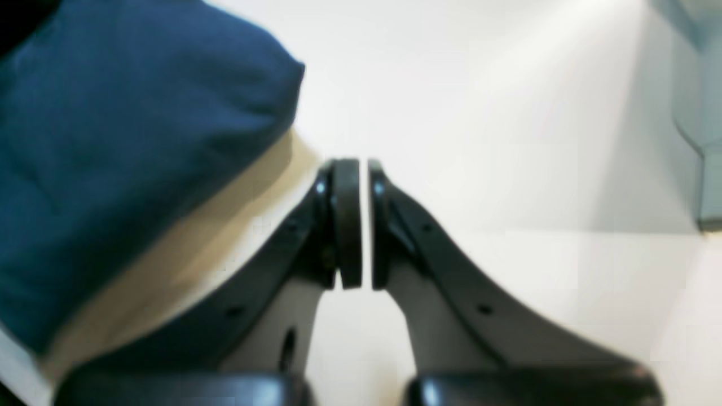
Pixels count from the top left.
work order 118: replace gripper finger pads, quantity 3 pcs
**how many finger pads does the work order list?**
3 pcs

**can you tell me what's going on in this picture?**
a black two-fingered gripper is held over a white surface with a piece of dark blue fabric lying on the left.

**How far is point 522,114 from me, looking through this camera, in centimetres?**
It's 28.6 cm away.

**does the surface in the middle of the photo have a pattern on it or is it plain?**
plain, no pattern

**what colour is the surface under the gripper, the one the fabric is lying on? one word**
white

